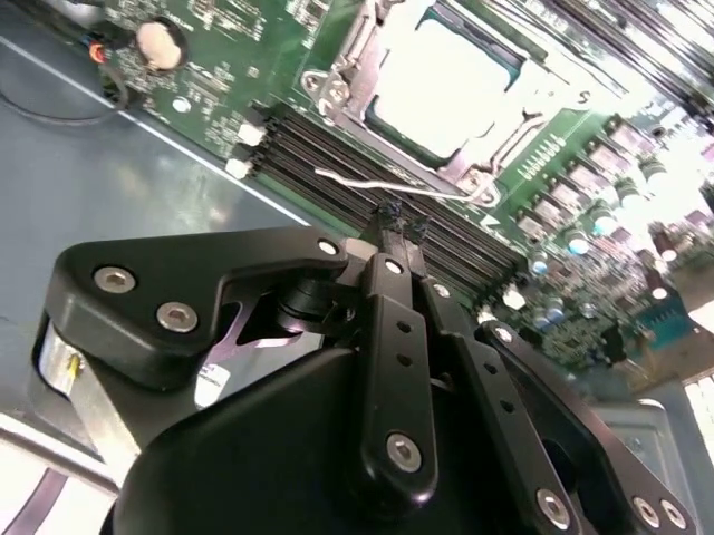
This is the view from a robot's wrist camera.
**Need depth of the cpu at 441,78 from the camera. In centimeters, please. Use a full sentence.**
Seen from the camera, the cpu at 441,78 lies at a depth of 16.9 centimetres.

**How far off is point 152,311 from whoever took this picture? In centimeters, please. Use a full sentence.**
Point 152,311 is at a depth of 7.0 centimetres.

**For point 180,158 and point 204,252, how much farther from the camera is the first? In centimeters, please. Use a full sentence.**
Point 180,158 is more remote from the camera than point 204,252 by 13.0 centimetres.

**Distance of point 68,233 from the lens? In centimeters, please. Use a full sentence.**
Point 68,233 lies at roughly 16.8 centimetres from the camera.

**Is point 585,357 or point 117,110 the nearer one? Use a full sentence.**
Of point 585,357 and point 117,110, nearest the camera position is point 117,110.

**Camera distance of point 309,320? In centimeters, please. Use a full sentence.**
The photo places point 309,320 at a depth of 11.0 centimetres.

